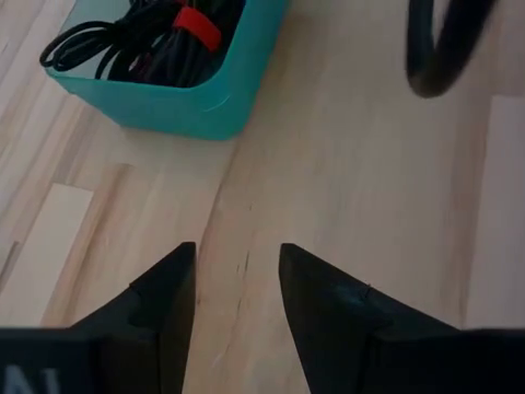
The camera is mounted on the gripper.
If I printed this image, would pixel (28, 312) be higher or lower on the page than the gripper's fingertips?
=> lower
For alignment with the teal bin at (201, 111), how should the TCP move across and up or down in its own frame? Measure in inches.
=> 0.6 to the left, 1.4 up
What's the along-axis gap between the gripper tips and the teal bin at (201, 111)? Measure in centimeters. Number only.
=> 10.8
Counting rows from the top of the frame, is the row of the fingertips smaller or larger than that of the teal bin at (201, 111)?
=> larger
